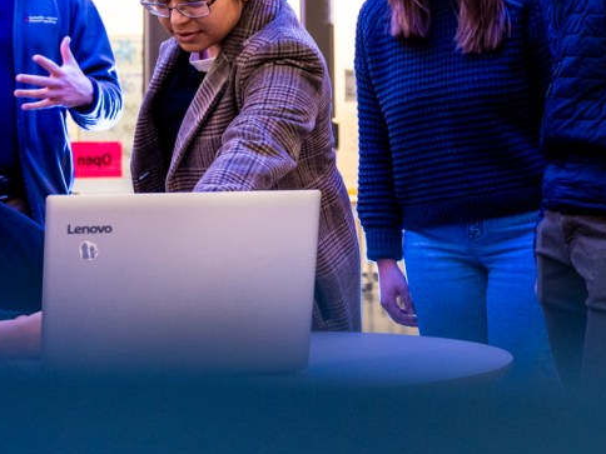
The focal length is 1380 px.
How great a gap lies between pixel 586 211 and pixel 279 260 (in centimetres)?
64

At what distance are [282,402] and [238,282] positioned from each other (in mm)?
1079

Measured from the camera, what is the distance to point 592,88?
6.77 feet

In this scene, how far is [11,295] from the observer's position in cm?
277

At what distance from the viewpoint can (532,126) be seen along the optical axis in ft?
8.79

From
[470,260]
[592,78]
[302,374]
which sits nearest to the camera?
[302,374]

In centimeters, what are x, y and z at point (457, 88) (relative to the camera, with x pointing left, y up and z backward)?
(-30, 27, -269)

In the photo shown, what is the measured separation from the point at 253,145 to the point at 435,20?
752mm

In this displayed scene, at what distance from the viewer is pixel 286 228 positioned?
165cm

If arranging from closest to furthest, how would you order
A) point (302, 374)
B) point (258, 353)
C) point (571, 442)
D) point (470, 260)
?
point (571, 442), point (302, 374), point (258, 353), point (470, 260)

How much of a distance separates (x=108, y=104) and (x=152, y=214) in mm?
1704

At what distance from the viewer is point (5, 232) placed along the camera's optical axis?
2.80 meters

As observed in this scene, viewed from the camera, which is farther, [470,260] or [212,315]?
[470,260]

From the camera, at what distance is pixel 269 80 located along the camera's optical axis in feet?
7.29

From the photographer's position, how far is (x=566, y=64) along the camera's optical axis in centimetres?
210

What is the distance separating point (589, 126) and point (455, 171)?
638 mm

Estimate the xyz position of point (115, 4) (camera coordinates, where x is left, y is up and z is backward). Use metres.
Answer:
(0.85, 1.01, -6.22)

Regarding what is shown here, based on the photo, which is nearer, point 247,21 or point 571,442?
point 571,442

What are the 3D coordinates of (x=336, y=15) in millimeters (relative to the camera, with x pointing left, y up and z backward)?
(-172, 1098, -7137)

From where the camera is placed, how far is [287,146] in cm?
220

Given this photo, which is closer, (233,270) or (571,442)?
(571,442)

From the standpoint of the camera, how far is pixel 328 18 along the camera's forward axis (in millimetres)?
7081

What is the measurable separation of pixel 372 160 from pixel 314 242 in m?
1.22
